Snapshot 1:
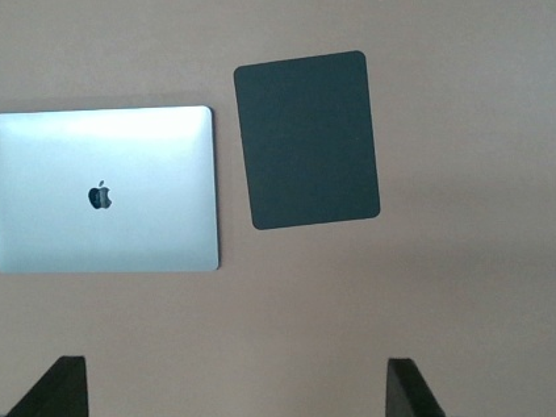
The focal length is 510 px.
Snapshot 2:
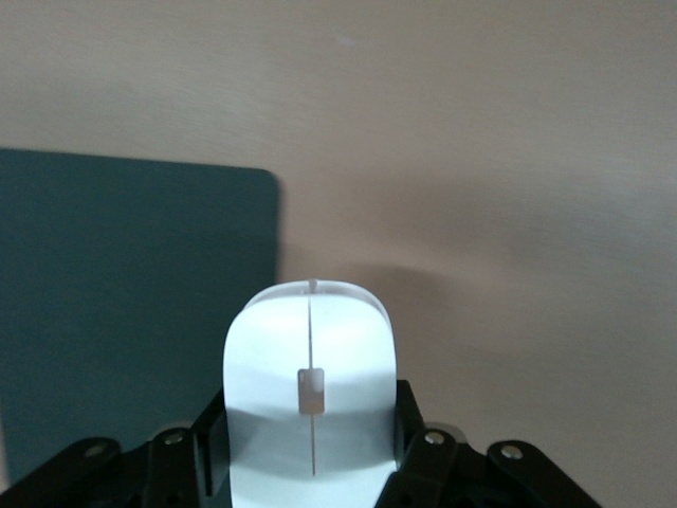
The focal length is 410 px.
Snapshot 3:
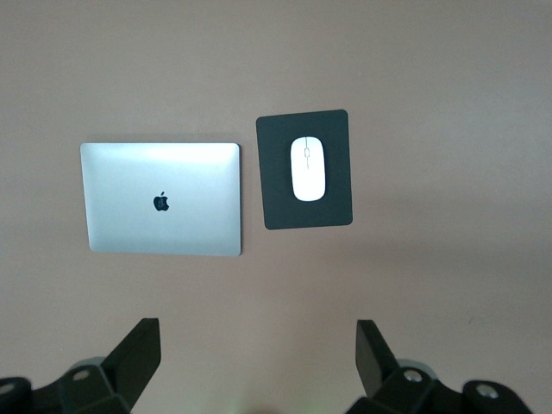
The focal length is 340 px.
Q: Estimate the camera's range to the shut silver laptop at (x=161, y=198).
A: The distance from the camera to the shut silver laptop at (x=161, y=198) is 634mm.
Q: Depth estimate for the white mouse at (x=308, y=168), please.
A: The white mouse at (x=308, y=168) is at a depth of 591mm.
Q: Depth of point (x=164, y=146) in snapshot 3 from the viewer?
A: From the lens, point (x=164, y=146) in snapshot 3 is about 617mm away.
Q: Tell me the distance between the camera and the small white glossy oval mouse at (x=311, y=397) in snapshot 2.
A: In camera coordinates, the small white glossy oval mouse at (x=311, y=397) in snapshot 2 has a depth of 138mm.
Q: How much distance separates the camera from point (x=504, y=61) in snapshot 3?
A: The camera sees point (x=504, y=61) in snapshot 3 at a depth of 559mm.
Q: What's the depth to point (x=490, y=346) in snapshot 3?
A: The distance from the camera to point (x=490, y=346) in snapshot 3 is 642mm.
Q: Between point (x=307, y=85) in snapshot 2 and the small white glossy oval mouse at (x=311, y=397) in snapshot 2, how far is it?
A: The distance of the small white glossy oval mouse at (x=311, y=397) in snapshot 2 from point (x=307, y=85) in snapshot 2 is about 131mm.
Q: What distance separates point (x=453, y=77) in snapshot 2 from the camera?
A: The picture puts point (x=453, y=77) in snapshot 2 at a depth of 175mm.
